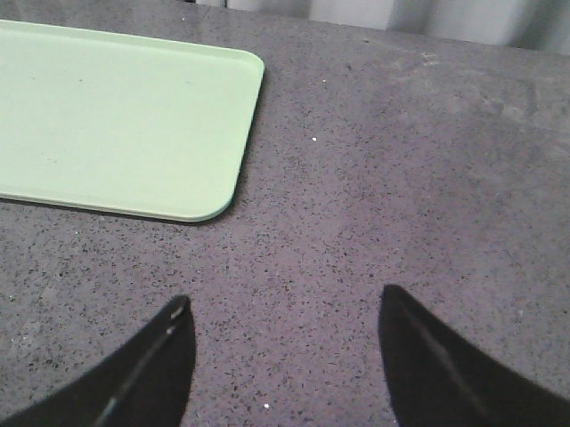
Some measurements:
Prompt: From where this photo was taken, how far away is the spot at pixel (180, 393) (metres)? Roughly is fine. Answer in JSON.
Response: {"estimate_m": 0.10}

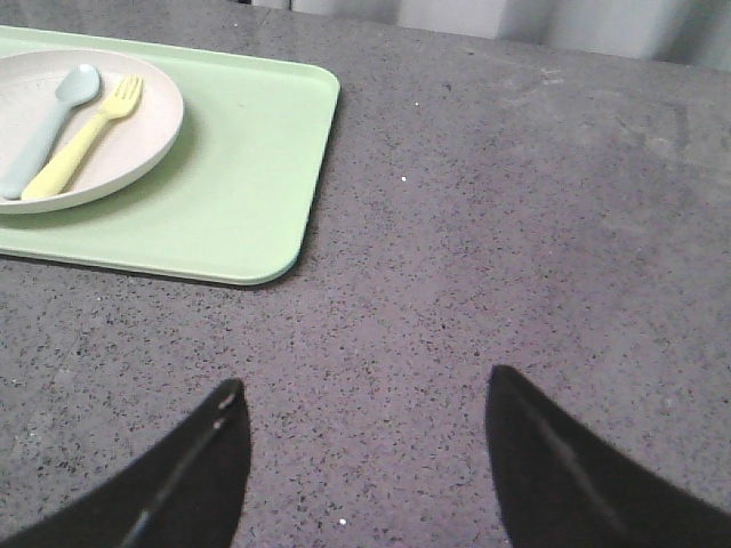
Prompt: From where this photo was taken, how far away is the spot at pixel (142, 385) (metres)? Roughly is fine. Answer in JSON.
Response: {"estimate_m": 0.31}

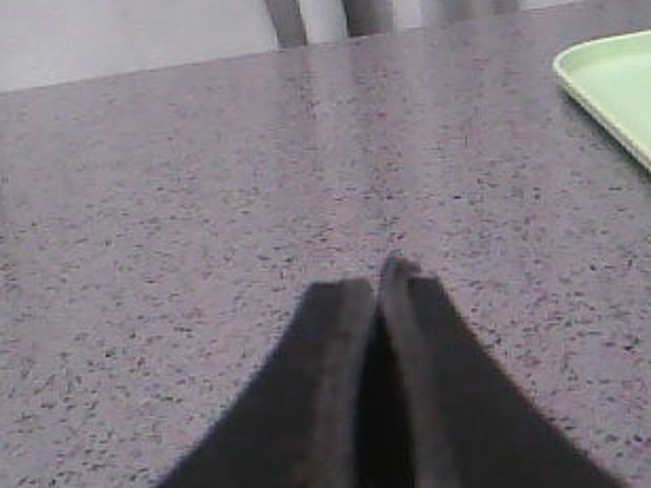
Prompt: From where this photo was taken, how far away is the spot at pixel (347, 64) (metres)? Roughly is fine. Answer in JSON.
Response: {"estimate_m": 0.59}

